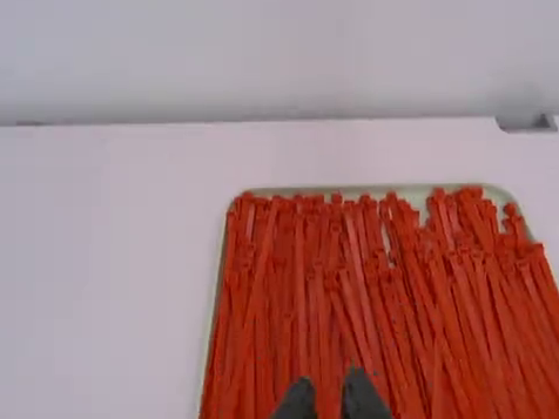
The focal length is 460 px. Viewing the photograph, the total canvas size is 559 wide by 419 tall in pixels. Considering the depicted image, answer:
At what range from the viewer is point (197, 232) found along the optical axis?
0.408 meters

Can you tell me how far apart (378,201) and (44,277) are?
289 millimetres

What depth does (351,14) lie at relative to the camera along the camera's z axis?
18.29 inches

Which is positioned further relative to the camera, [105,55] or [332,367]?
[105,55]

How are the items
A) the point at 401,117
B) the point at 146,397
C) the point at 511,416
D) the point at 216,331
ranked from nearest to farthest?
the point at 511,416 → the point at 146,397 → the point at 216,331 → the point at 401,117

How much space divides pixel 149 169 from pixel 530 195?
1.227 feet

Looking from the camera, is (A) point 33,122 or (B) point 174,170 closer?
(B) point 174,170

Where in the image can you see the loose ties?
[433, 296]

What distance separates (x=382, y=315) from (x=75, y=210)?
0.293 m

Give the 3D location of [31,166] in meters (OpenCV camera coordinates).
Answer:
(-0.249, -0.043, 0.491)

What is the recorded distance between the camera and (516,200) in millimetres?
414

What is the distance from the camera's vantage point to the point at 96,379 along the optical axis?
1.040 feet

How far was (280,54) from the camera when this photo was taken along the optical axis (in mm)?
497

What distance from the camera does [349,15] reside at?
0.466 meters

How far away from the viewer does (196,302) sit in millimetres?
356

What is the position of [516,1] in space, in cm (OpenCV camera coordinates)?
(23.8, -21.0, 44.5)

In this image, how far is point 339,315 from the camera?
12.84 inches

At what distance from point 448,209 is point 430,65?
186mm
